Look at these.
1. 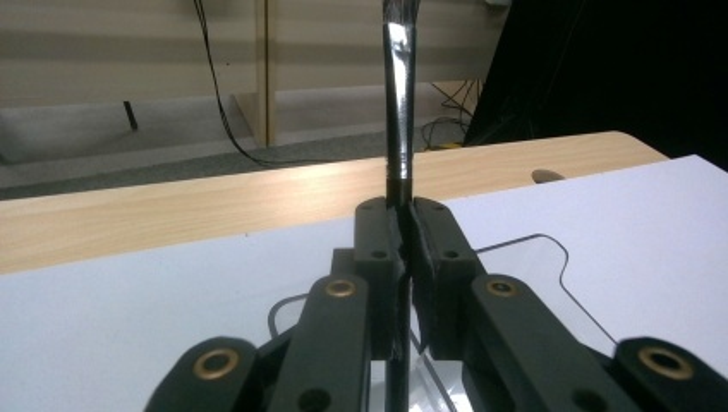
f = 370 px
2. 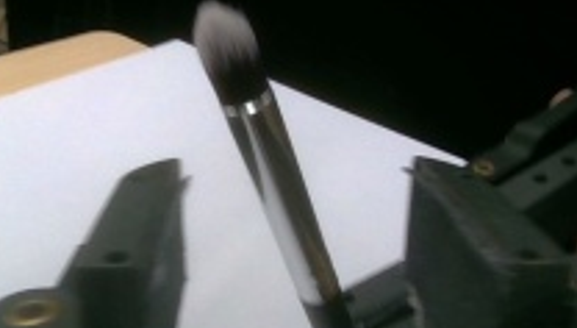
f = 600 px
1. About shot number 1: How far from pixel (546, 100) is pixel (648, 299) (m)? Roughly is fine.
1.27 m
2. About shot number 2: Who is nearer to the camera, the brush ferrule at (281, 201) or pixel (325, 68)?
The brush ferrule at (281, 201)
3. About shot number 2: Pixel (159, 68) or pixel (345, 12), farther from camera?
Pixel (345, 12)
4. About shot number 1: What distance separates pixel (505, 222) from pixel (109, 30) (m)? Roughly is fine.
1.20 m
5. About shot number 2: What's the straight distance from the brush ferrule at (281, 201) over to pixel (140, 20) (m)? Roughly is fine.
1.43 m
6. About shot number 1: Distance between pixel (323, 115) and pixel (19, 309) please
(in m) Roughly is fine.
1.64 m
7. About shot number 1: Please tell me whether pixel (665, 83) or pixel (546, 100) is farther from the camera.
Pixel (546, 100)
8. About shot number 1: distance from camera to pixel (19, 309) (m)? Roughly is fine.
0.20 m
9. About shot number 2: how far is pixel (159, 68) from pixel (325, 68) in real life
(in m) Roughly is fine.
0.66 m
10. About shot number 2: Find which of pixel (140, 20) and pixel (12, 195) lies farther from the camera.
Pixel (140, 20)
